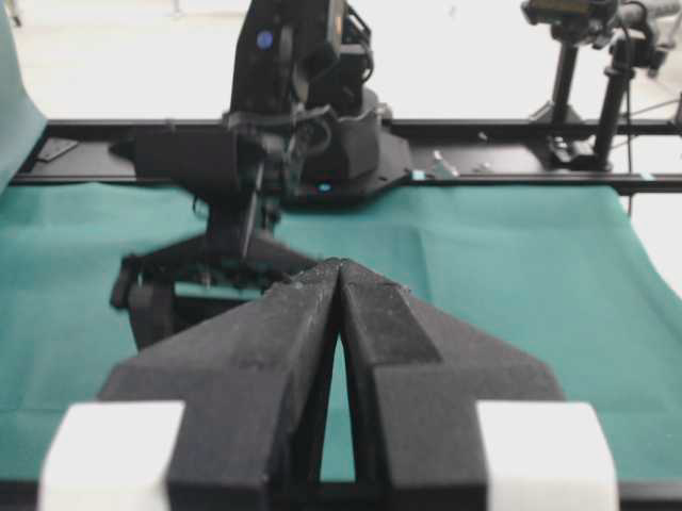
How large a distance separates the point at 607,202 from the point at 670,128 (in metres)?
0.233

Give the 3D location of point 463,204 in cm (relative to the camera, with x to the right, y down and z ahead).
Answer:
(12.9, -4.5, 65.4)

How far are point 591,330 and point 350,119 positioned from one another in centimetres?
27.9

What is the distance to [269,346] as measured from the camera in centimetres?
7.1

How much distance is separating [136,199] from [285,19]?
29.7 centimetres

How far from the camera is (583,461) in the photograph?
53 mm

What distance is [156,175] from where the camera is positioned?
34.5 centimetres

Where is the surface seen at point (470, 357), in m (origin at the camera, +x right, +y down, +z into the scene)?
(0.014, 0.010, 0.067)

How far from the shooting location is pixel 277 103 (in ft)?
1.354

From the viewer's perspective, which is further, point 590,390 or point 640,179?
point 640,179

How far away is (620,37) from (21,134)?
61.9cm

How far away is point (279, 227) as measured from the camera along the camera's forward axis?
24.42 inches

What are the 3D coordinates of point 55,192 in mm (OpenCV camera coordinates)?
(-265, -58, 657)

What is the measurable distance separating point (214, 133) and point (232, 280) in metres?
0.082

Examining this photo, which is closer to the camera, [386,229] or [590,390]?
[590,390]

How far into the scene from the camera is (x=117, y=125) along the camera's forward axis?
2.515ft

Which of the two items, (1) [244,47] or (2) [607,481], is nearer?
(2) [607,481]

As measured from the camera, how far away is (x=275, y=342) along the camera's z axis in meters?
0.073

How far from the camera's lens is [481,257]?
23.14 inches

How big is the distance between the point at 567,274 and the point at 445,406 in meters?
0.549

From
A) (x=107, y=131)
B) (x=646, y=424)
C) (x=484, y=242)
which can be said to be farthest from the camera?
(x=107, y=131)

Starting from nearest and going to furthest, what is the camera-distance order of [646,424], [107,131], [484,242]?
[646,424]
[484,242]
[107,131]

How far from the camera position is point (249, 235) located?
1.167ft
